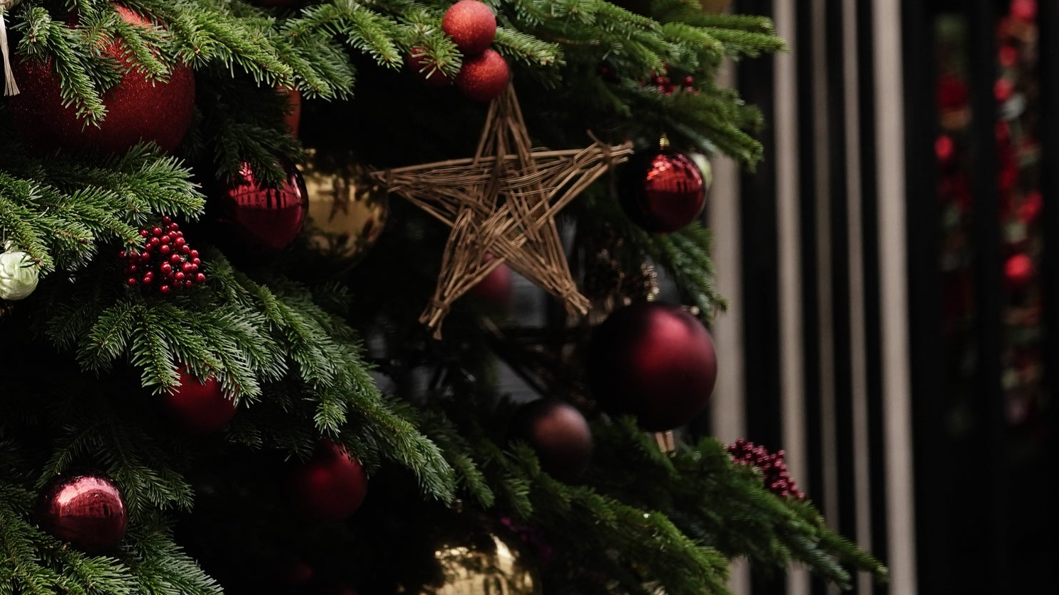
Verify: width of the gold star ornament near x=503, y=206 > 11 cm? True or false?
true
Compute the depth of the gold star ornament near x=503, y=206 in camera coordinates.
The depth is 286.8 cm.
